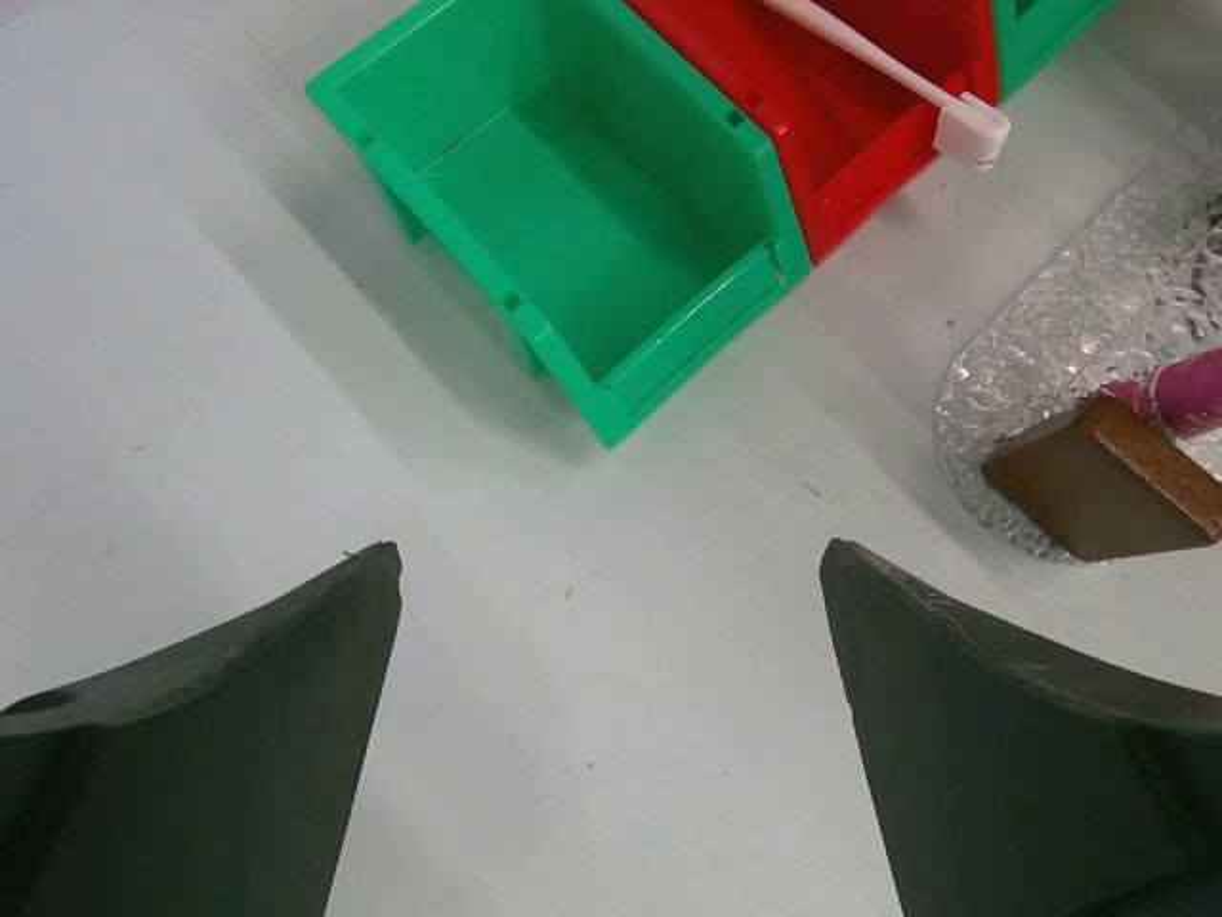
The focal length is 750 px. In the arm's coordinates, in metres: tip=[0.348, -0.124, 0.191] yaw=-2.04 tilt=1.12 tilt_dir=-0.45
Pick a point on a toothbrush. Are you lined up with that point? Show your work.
Toothbrush: at (974, 132)
Going straight down, the gripper lands at: (627, 601)
Offset right in the picture ≈ 0.146 m
Offset up in the picture ≈ 0.185 m
Picture right, in the arm's axes = (cos(yaw), sin(yaw)) = (cos(-2.04), sin(-2.04)) = (-0.452, -0.892)
Picture up, in the arm's axes = (-sin(yaw), cos(yaw)) = (0.892, -0.452)
Move = offset right × picture right + offset up × picture up = 0.146 × (-0.452, -0.892) + 0.185 × (0.892, -0.452) = (0.099, -0.214) m
Goal = tip + move = (0.348, -0.124) + (0.099, -0.214) = (0.447, -0.338) m
Length of the move = √(0.099² + (-0.214)²) = 0.236 m
Lined up (within 0.02 m)? 0.236 ≥ 0.02, so no
